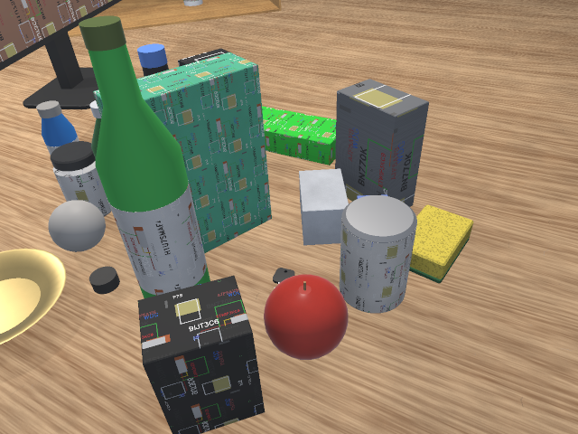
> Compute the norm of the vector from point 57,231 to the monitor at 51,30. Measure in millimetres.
approx. 581mm
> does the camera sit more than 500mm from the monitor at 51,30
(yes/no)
yes
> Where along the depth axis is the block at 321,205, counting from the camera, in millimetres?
approx. 549mm
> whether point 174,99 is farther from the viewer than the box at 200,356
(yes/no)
yes
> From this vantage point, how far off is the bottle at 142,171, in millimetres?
approx. 377mm
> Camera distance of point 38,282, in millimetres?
approx. 539mm
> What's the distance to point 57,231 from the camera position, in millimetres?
approx. 545mm
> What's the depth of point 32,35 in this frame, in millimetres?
approx. 864mm
